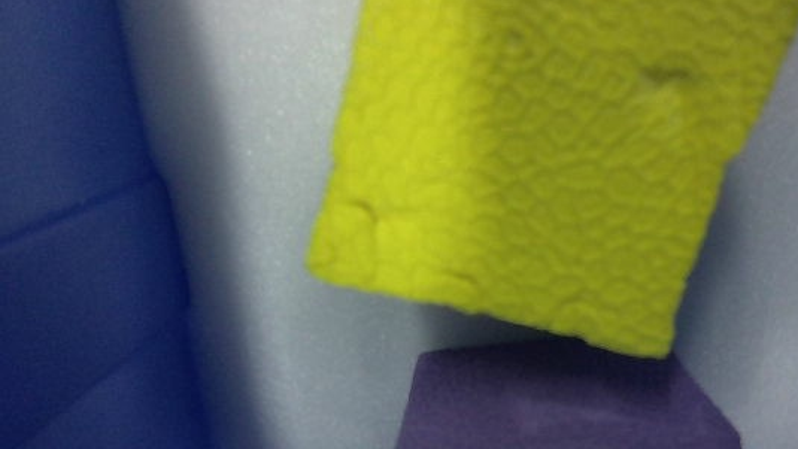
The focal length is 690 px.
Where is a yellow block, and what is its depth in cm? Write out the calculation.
Location: (561, 81)
Endpoints: (353, 65), (733, 156)
Apparent size = sqrt((733 - 353)^2 + (156 - 65)^2) = 391 px
True size ≈ 5.5 cm
Depth = focal length * true size / apparent size = 690 * 5.5 / 391 = 9.7 cm
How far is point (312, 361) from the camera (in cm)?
17.6
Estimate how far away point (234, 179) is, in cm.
16.1
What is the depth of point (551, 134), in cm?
9.9
